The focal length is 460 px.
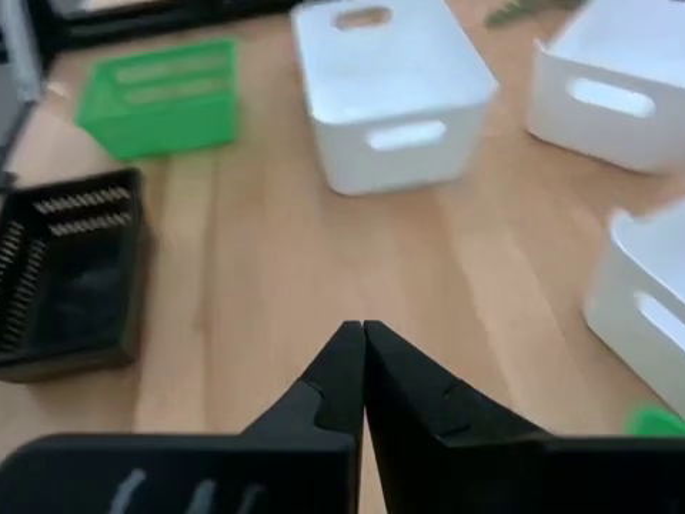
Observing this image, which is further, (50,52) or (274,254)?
(50,52)

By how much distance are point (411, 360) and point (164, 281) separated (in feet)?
1.001

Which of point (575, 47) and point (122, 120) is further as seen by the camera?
point (575, 47)

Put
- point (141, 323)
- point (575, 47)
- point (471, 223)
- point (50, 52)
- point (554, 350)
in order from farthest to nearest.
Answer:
point (50, 52) → point (575, 47) → point (471, 223) → point (141, 323) → point (554, 350)

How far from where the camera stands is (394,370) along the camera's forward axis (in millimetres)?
79

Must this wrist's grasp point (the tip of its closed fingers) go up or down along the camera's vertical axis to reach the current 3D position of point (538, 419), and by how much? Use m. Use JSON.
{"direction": "down", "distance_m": 0.074}

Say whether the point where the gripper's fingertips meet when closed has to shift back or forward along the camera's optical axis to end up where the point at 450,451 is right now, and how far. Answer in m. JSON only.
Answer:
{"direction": "back", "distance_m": 0.055}

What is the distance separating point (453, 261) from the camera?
0.340m

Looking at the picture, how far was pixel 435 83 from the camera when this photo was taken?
17.62 inches

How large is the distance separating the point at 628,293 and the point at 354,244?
7.03 inches

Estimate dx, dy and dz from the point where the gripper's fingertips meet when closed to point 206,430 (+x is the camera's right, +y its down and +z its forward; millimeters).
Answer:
(-88, 87, 167)

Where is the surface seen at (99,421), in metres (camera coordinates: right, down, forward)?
(-0.156, 0.106, 0.285)

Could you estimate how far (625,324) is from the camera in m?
0.266

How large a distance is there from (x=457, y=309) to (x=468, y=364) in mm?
40

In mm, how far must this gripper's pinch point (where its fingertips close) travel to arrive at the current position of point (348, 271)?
232

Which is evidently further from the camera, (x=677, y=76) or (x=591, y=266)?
(x=677, y=76)

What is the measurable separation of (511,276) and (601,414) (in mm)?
101

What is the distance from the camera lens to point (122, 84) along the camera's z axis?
0.474 m

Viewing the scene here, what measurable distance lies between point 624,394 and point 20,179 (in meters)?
0.537

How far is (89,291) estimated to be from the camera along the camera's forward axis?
34.4 centimetres

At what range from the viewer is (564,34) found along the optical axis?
1.322 ft

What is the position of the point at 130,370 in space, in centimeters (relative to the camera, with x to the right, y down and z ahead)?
(-14.5, 7.7, 30.5)

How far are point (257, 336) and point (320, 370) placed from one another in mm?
246

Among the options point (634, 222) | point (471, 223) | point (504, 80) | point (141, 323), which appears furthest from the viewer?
point (504, 80)

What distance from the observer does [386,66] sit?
471 mm

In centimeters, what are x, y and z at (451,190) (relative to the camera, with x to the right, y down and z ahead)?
(8.8, -5.4, 38.2)

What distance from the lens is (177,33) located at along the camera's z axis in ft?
1.940
